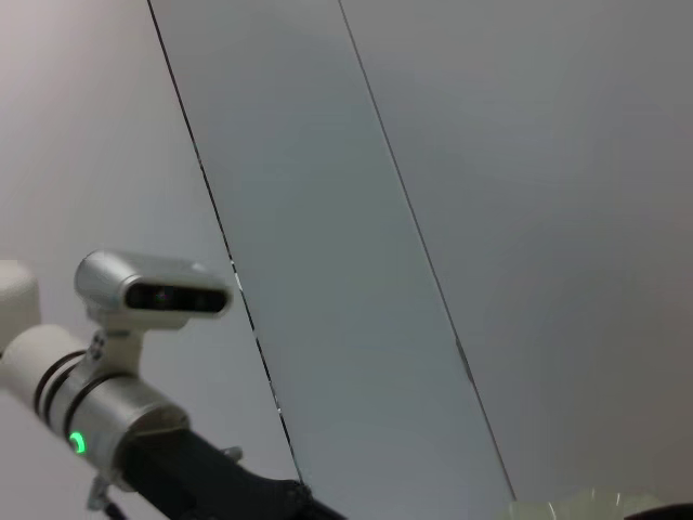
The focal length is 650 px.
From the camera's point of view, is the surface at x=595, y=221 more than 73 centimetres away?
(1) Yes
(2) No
(2)
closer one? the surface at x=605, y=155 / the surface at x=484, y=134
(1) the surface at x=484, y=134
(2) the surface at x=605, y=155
(2)
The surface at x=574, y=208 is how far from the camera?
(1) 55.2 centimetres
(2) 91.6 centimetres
(1)
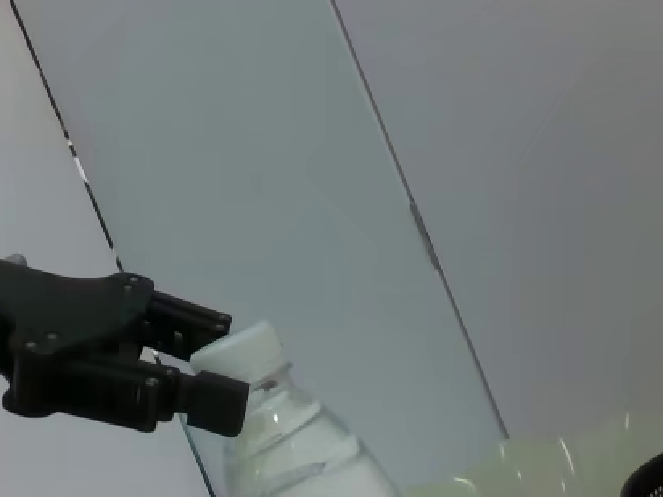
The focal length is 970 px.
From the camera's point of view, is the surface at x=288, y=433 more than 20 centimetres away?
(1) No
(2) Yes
(2)
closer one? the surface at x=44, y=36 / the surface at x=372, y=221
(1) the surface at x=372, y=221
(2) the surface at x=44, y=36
(1)
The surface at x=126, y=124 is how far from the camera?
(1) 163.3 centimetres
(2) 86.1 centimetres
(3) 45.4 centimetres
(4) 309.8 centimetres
(2)
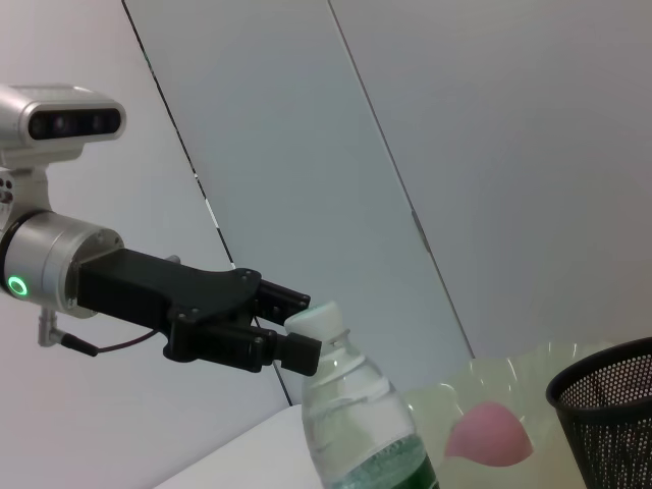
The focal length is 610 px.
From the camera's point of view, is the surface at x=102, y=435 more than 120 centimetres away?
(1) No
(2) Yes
(1)
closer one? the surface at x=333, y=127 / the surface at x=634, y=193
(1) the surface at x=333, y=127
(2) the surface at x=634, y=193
(2)
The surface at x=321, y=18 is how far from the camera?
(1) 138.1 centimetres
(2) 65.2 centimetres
(2)
